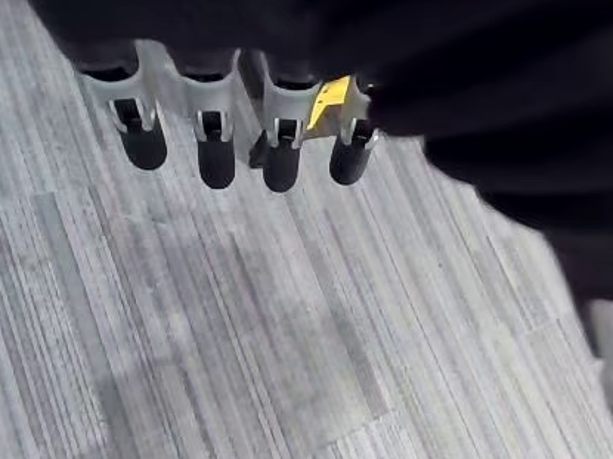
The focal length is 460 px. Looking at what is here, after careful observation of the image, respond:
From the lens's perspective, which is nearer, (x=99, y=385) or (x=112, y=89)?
(x=112, y=89)

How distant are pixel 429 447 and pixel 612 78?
714mm

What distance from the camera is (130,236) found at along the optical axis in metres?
0.619

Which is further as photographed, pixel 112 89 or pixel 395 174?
pixel 395 174

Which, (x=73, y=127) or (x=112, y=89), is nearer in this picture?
(x=112, y=89)

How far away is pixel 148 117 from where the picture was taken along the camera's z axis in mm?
177

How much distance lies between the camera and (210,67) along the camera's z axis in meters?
0.166

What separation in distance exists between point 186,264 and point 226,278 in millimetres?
61

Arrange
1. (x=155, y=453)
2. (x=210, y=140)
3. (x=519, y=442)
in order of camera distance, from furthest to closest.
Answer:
(x=519, y=442) → (x=155, y=453) → (x=210, y=140)

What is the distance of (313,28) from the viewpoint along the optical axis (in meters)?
0.100

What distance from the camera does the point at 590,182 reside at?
0.339ft

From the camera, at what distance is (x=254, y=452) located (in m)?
0.589

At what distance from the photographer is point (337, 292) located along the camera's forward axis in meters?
0.722

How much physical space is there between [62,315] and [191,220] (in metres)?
0.216

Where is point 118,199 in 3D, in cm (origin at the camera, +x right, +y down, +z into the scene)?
(-26.3, -4.1, 62.9)

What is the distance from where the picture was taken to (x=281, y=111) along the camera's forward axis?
0.631ft

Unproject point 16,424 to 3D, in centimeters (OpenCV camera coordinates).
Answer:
(-33.8, 22.7, 49.2)

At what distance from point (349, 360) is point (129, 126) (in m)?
0.578

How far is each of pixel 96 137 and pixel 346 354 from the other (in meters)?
0.484

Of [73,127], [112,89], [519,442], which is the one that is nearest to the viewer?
[112,89]

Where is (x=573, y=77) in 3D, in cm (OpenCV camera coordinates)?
(4.1, -2.3, 7.8)

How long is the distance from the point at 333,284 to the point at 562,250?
60.0 cm

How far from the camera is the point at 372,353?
0.709m
